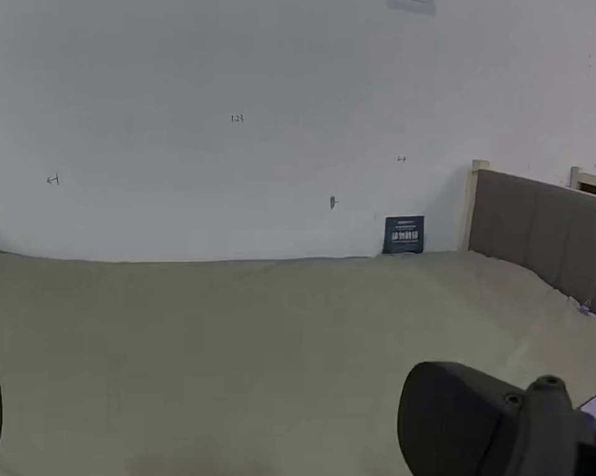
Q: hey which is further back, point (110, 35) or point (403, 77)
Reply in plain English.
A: Of point (110, 35) and point (403, 77), the one with the larger depth is point (403, 77).
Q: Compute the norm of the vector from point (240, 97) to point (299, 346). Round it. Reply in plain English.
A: In the real scene, point (240, 97) and point (299, 346) are separated by 79 cm, point to point.
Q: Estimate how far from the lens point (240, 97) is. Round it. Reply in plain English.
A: The depth at point (240, 97) is 107 cm.
